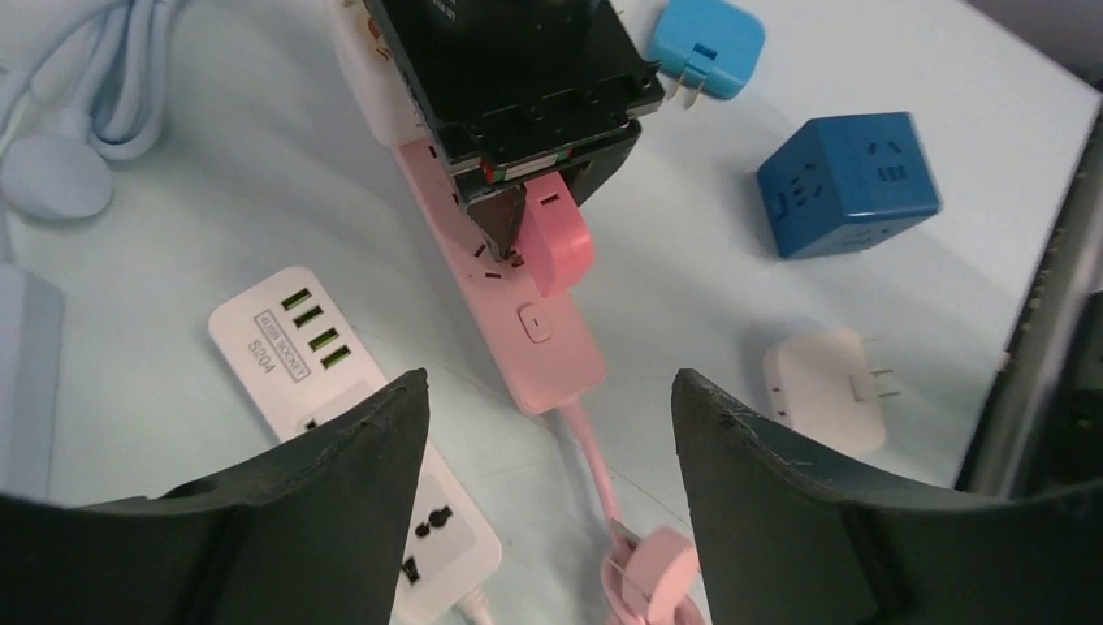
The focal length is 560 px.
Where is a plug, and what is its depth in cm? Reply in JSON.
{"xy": [710, 35], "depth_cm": 33.8}
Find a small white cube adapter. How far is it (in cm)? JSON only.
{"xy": [829, 391], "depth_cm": 29.4}
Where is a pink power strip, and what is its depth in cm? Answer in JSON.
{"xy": [533, 328], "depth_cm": 26.1}
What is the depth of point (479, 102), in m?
0.171
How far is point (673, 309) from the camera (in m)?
0.307
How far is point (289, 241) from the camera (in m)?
0.280
